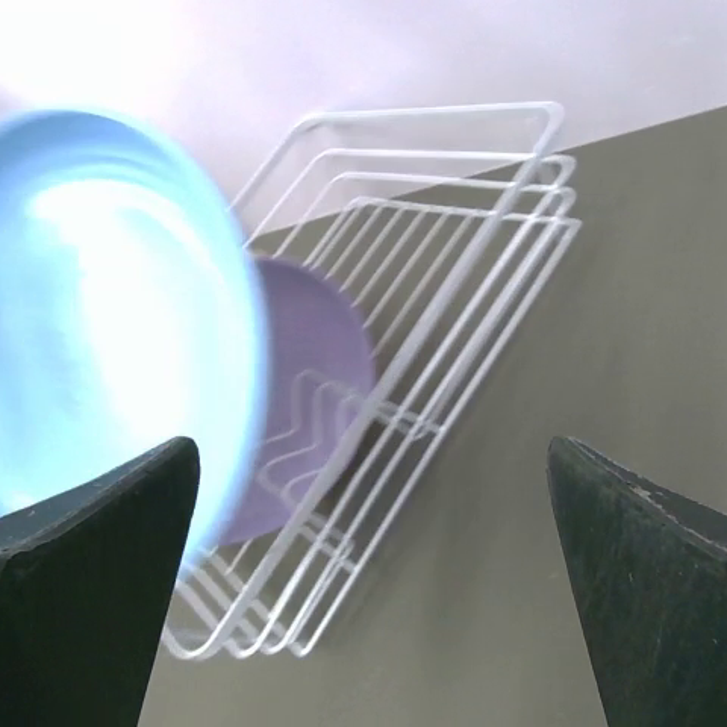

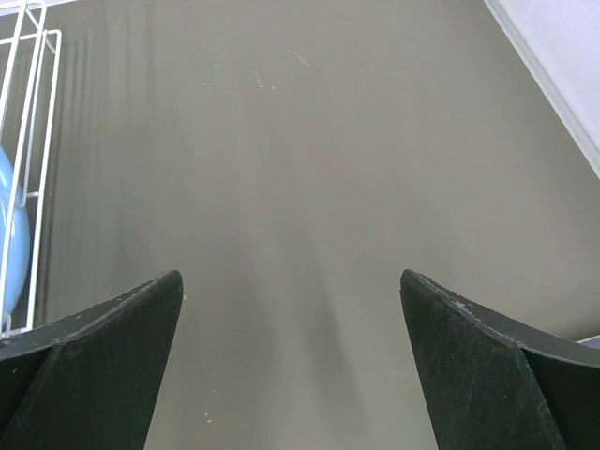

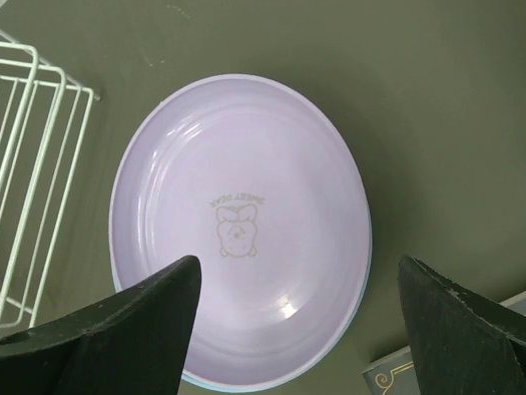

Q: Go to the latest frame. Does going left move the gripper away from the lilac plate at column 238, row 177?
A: no
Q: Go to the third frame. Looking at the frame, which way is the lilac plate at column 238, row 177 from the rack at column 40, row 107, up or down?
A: down
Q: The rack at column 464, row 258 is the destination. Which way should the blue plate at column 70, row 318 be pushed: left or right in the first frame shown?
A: right
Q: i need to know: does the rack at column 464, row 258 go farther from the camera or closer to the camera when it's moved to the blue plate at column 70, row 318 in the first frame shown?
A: closer
